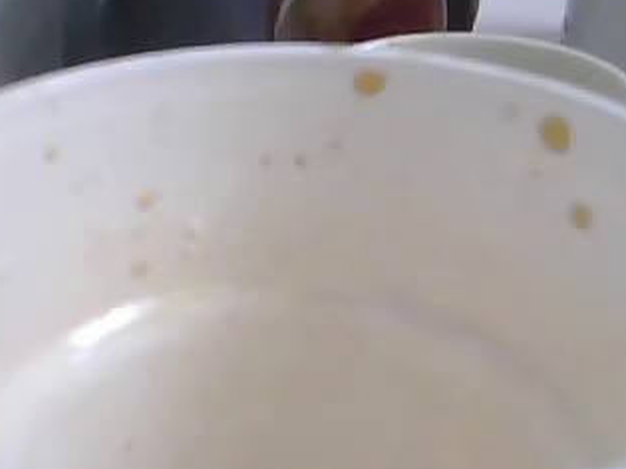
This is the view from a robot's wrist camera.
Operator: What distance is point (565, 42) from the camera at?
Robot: about 451 mm
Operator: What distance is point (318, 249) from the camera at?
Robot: about 114 mm
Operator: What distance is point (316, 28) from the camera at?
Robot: about 307 mm
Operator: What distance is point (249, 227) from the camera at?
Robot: about 112 mm
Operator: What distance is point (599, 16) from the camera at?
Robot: about 422 mm
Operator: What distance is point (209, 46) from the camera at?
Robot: about 380 mm
